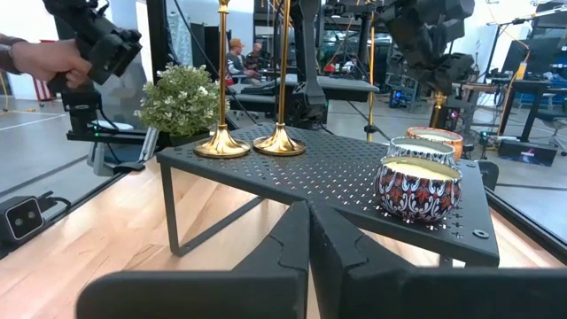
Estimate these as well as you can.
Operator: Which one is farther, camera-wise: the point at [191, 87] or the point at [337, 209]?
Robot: The point at [191, 87]
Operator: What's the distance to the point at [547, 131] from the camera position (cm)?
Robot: ~387.7 cm
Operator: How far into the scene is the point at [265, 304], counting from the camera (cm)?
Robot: ~3.5 cm
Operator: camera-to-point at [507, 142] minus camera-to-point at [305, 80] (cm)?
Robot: ~280.1 cm
